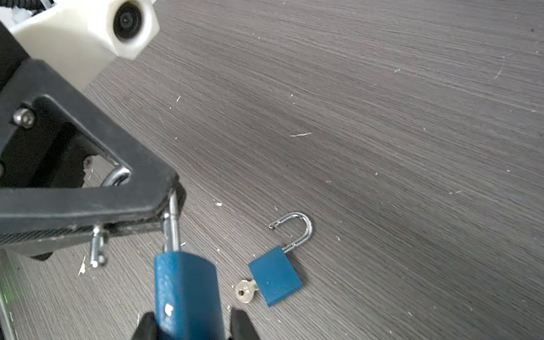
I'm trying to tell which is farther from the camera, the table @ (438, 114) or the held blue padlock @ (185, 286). The table
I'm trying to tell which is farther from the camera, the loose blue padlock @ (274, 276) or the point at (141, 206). The loose blue padlock @ (274, 276)
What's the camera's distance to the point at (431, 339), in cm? 25.8 centimeters
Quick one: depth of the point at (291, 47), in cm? 42.4 centimeters
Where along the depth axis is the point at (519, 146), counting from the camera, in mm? 316 millimeters
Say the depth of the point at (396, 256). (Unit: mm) 286 millimeters
